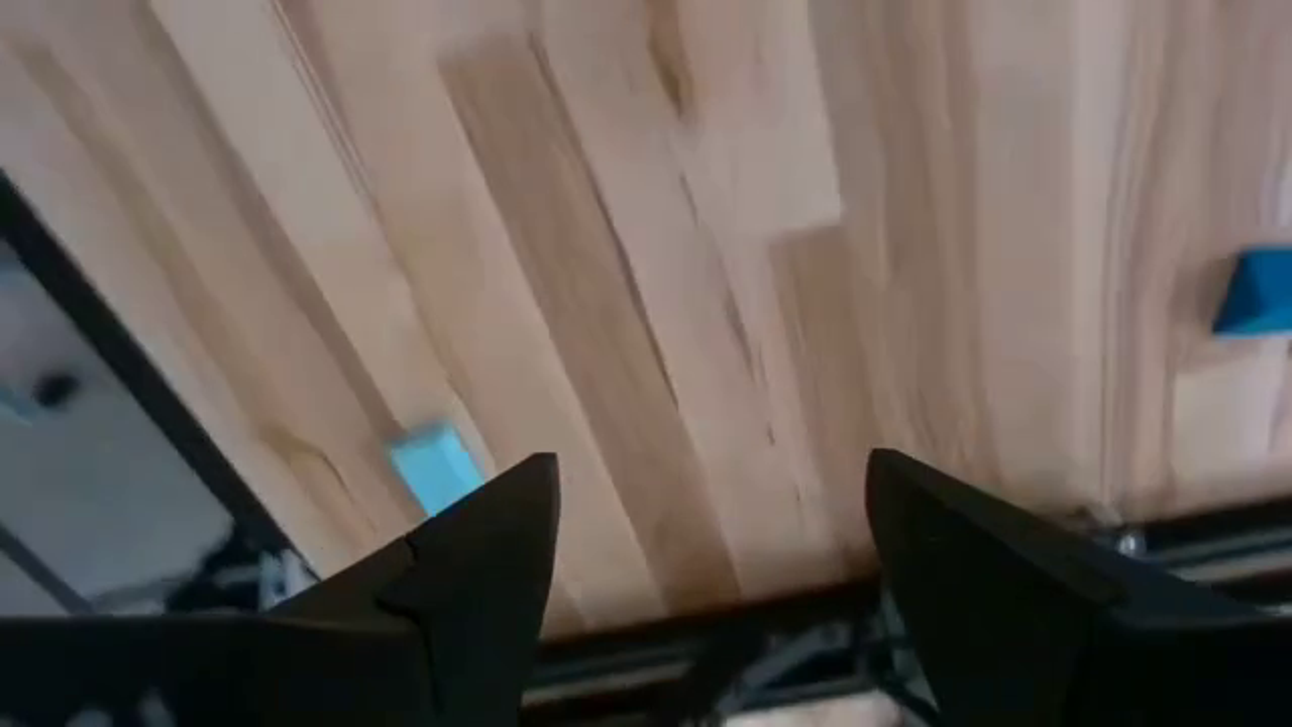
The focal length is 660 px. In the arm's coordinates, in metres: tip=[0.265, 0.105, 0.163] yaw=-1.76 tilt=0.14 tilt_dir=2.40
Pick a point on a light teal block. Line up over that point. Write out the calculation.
Light teal block: pixel (437, 467)
Going straight down, the gripper lands at: (717, 212)
Offset right in the picture ≈ -0.131 m
Offset up in the picture ≈ -0.124 m
Picture right, in the arm's axes = (cos(yaw), sin(yaw)) = (cos(-1.76), sin(-1.76)) = (-0.188, -0.982)
Picture up, in the arm's axes = (-sin(yaw), cos(yaw)) = (0.982, -0.188)
Move = offset right * picture right + offset up * picture up = -0.131 * (-0.188, -0.982) + (-0.124) * (0.982, -0.188) = (-0.097, 0.152) m
New position = tip + move = (0.265, 0.105) + (-0.097, 0.152) = (0.168, 0.257) m
Length of the move = sqrt((-0.097)^2 + 0.152^2) = 0.180 m
Lined up before moving (within 0.02 m)? 0.180 >= 0.02, so no
